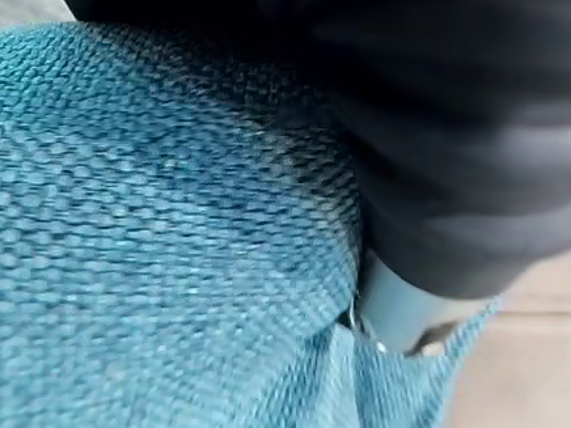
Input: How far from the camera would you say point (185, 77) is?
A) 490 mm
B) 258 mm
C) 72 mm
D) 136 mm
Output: C) 72 mm
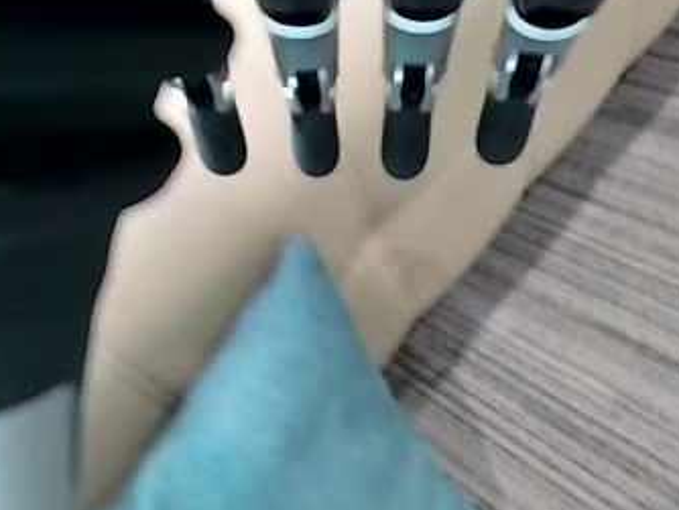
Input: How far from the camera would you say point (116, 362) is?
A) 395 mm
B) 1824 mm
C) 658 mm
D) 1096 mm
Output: A) 395 mm
